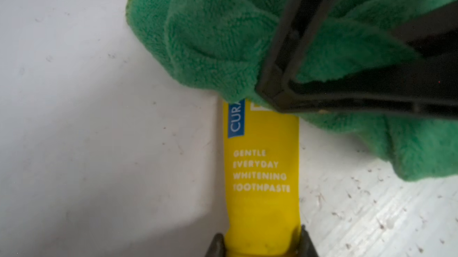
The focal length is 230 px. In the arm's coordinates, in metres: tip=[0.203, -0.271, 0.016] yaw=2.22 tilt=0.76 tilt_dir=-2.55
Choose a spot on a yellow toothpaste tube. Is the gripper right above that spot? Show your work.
Yellow toothpaste tube: pixel (262, 172)
Where the gripper would land: (255, 243)
Offset right in the image ≈ 0.002 m
Offset up in the image ≈ 0.026 m
Image right, in the arm's axes = (cos(yaw), sin(yaw)) = (cos(2.22), sin(2.22)) = (-0.605, 0.797)
Image up, in the arm's axes = (-sin(yaw), cos(yaw)) = (-0.797, -0.605)
Move = offset right × image right + offset up × image up = 0.002 × (-0.605, 0.797) + 0.026 × (-0.797, -0.605) = (-0.022, -0.014) m
Goal = tip + move = (0.203, -0.271) + (-0.022, -0.014) = (0.181, -0.285) m
Length of the move = √((-0.022)² + (-0.014)²) = 0.026 m
Lined up (within 0.02 m)? 0.026 ≥ 0.02, so no
